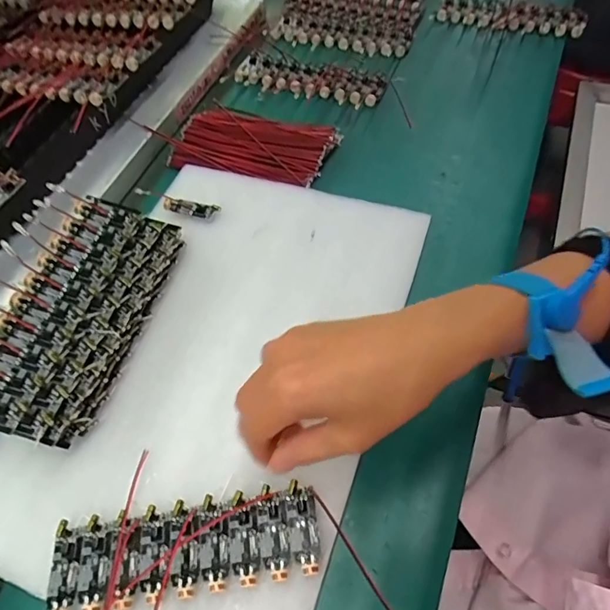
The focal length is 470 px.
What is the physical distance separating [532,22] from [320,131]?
0.966ft

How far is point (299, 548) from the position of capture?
0.785 ft

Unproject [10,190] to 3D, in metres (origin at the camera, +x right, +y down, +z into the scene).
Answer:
(-0.221, -0.086, 0.349)

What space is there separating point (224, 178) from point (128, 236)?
0.112 m

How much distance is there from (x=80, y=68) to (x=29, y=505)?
37.2 cm

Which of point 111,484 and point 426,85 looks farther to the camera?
point 426,85

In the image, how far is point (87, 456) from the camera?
27.8 cm

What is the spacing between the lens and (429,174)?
400mm

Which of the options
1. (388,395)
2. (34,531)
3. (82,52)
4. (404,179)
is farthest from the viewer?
(82,52)

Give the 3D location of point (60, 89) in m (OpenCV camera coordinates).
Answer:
(-0.212, -0.188, 0.404)

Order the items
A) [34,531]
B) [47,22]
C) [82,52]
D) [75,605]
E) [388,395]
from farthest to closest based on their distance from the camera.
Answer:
[47,22] → [82,52] → [34,531] → [75,605] → [388,395]

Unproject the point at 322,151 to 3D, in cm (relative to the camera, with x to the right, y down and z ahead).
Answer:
(1.6, -13.3, 40.3)

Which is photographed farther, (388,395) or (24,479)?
(24,479)

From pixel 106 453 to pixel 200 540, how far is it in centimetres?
7.9

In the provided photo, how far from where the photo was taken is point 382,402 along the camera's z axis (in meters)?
0.201

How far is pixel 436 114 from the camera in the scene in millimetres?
436

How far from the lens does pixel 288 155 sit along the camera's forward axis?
0.404m

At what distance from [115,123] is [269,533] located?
0.388 metres

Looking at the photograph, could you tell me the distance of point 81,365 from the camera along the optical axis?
0.278 meters

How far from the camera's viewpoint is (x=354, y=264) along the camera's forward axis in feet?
1.108

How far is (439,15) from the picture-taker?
20.64 inches

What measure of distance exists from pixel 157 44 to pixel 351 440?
1.375 feet

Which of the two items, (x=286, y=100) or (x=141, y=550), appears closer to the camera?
(x=141, y=550)
